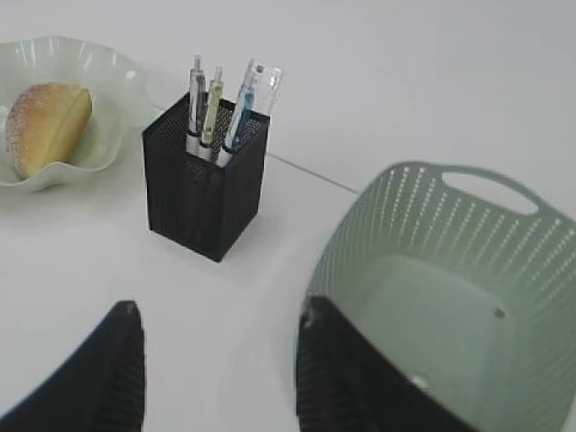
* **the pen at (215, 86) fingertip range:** 0.351 meters
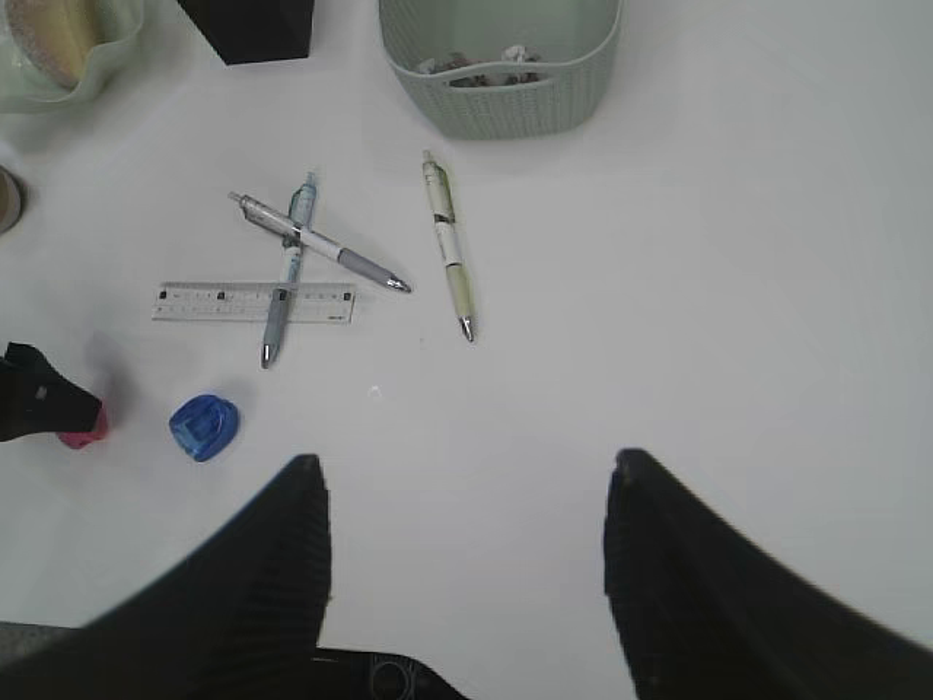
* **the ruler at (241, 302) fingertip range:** 0.428 meters
